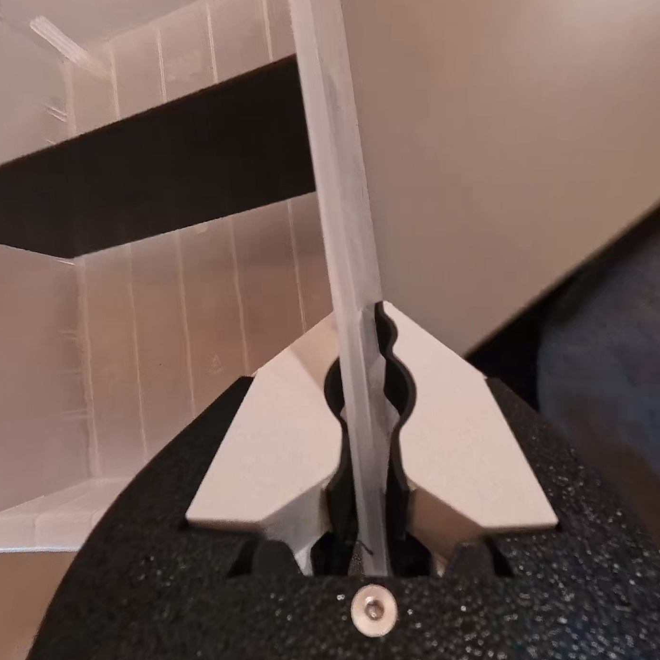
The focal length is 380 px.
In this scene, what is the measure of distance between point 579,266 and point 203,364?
0.202 metres

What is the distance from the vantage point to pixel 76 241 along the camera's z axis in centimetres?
23.8

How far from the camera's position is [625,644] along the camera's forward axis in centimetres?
4.3

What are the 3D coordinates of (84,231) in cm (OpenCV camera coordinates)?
(-13.1, -5.3, 22.7)

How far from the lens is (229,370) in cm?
21.8

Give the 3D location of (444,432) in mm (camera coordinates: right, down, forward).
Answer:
(24, 22, 78)

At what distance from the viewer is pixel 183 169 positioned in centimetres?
17.9

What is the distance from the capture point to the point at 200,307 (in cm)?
22.8

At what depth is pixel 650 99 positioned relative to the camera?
0.167 m

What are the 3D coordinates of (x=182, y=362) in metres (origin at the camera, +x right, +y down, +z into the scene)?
(-0.082, 0.020, 0.229)

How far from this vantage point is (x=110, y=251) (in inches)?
9.90

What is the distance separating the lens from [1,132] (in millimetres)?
245

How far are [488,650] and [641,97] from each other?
23.1 cm

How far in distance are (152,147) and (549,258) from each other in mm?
179

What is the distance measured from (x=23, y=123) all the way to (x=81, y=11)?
81 millimetres

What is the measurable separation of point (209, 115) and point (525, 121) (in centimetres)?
14.6

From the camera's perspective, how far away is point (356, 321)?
109 millimetres

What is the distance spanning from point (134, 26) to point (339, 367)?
11.08 inches
